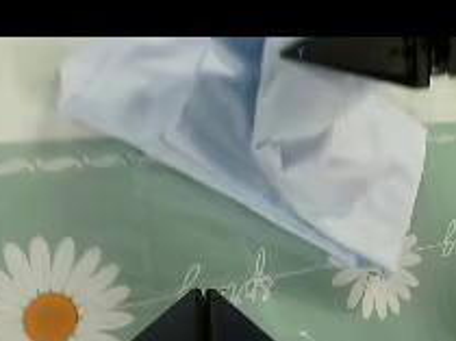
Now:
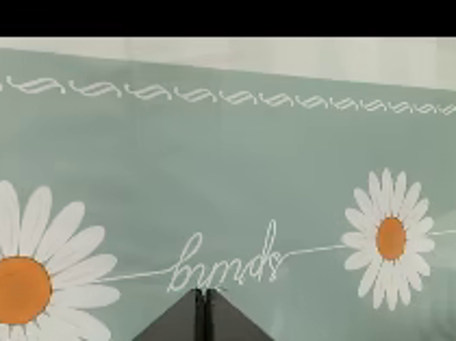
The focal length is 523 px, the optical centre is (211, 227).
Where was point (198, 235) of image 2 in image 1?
[196, 266]
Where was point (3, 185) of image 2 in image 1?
[37, 239]
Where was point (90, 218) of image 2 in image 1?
[106, 259]
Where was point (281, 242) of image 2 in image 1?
[270, 266]
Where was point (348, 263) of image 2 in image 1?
[335, 281]
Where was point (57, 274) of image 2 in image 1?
[82, 305]
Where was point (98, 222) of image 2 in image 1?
[113, 262]
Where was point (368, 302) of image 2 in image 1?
[358, 313]
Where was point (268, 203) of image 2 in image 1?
[256, 234]
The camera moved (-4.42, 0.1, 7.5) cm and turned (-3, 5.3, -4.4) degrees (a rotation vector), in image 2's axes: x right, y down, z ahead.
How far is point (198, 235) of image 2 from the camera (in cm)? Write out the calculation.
In image 1: (196, 266)
Lens distortion: small
Without the rotation = (196, 266) rotated by (3, -5.3, 4.4) degrees = (146, 236)
Shift in x = 146 - 198 = -52 px
Pixels from centre = 146 - 211 = -65 px
Depth = (focal length * move right - pixels from centre * move ahead) / shift = (523 * (-4.42) - (-65) * 7.5) / (-52) = (-2311.66 - (-487.5)) / (-52) = -1824.16 / (-52) = 35.1 cm
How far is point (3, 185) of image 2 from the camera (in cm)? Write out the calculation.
In image 1: (37, 239)
Lens distortion: small
Without the rotation = (37, 239) rotated by (3, -5.3, 4.4) degrees = (-18, 196)
Shift in x = -18 - 3 = -21 px
Pixels from centre = -18 - 211 = -229 px
Depth = (focal length * move right - pixels from centre * move ahead) / shift = (523 * (-4.42) - (-229) * 7.5) / (-21) = (-2311.66 - (-1717.5)) / (-21) = -594.16 / (-21) = 28.3 cm
